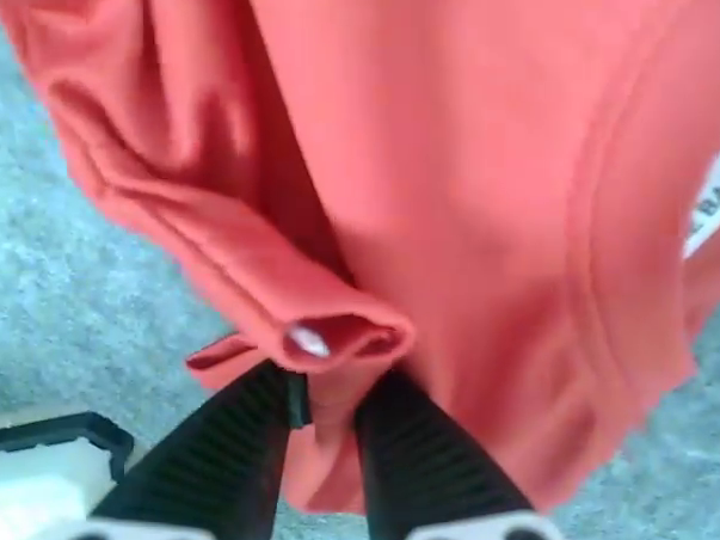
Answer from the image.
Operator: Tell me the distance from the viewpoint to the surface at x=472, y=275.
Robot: 10.8 cm
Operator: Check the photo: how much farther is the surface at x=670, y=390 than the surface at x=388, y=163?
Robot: 2.1 cm
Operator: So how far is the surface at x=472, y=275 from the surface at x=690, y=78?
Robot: 4.9 cm
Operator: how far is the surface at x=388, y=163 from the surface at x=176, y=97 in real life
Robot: 3.9 cm
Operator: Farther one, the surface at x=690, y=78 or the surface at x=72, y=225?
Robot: the surface at x=72, y=225
